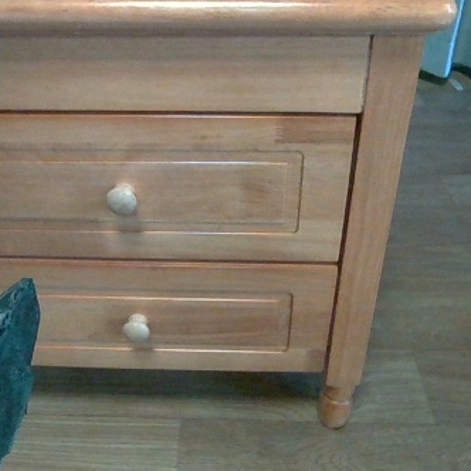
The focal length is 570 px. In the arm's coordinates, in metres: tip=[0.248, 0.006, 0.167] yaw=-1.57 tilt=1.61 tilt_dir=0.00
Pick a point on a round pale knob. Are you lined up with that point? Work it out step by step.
Round pale knob: pixel (124, 197)
Spot straight below the gripper: below the picture
Gap right in the picture ≈ -0.085 m
Gap up in the picture ≈ 0.310 m
Picture right, in the arm's axes = (cos(yaw), sin(yaw)) = (cos(-1.57), sin(-1.57)) = (0.001, -1.000)
Picture up, in the arm's axes = (-sin(yaw), cos(yaw)) = (1.000, 0.001)
Move = gap right × picture right + gap up × picture up = -0.085 × (0.001, -1.000) + 0.310 × (1.000, 0.001) = (0.310, 0.085) m
Goal = tip + move = (0.248, 0.006) + (0.310, 0.085) = (0.558, 0.091) m
Distance to move = √(0.310² + 0.085²) = 0.321 m
Lined up (within 0.02 m)? 0.321 ≥ 0.02, so no
